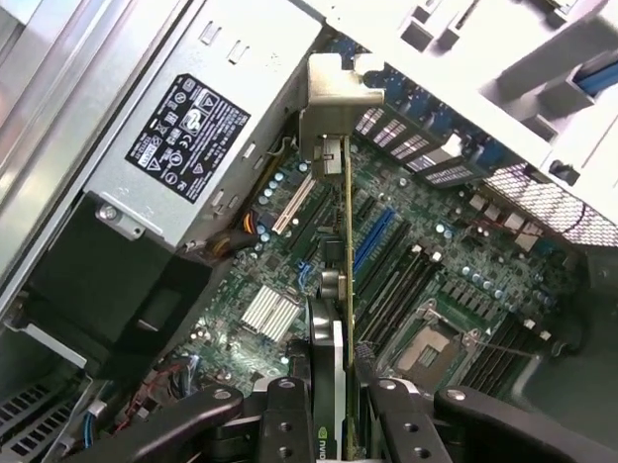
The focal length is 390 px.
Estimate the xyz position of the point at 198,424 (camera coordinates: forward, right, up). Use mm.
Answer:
(88, -25, -44)

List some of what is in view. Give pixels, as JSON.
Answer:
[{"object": "gpu", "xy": [348, 291]}]

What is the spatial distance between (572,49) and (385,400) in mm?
333

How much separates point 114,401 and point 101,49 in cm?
34.7

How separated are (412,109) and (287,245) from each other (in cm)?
17.5

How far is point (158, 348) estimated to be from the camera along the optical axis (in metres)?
0.271

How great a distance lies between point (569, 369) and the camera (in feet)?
1.170

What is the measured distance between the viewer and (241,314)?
1.266 feet

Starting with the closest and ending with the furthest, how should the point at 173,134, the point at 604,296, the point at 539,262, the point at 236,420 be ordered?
the point at 236,420 < the point at 173,134 < the point at 604,296 < the point at 539,262

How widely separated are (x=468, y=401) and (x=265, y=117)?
0.666 ft

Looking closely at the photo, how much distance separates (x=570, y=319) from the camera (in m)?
0.384

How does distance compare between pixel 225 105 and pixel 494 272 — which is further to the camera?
pixel 494 272

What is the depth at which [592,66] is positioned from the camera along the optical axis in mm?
353

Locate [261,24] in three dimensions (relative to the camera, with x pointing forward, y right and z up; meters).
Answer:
(0.237, -0.029, 0.126)

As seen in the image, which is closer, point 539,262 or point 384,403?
point 384,403

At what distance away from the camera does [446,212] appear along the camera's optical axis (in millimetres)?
392

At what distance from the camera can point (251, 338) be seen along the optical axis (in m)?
0.387

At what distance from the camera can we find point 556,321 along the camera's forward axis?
1.304 ft
